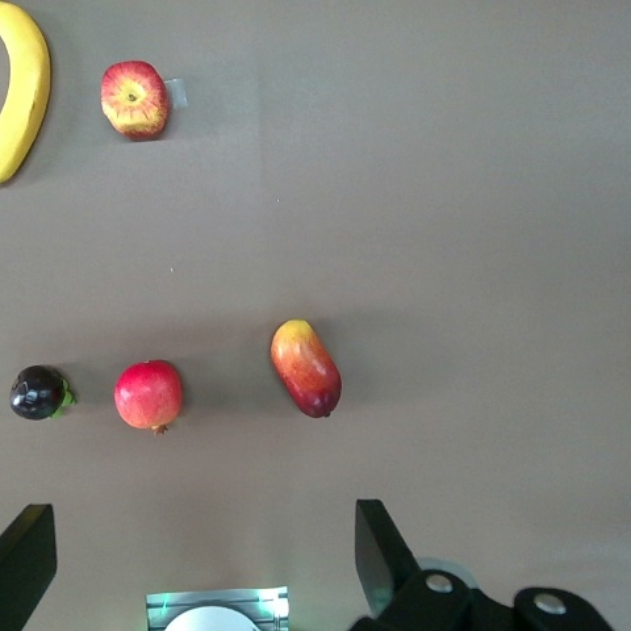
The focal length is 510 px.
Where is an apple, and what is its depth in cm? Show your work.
Position in the image: (136, 97)
Endpoints: (135, 61), (135, 138)
Size in pixels = 138 − 61 = 77 px
Physical size ≈ 7.2 cm
Depth = focal length × physical size ÷ size in pixels = 510 × 7.2 ÷ 77 = 47.7 cm
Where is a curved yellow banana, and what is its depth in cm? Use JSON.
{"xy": [7, 145], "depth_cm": 53.0}
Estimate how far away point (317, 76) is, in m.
0.549
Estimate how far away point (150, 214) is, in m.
0.581
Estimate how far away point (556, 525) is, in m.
0.687
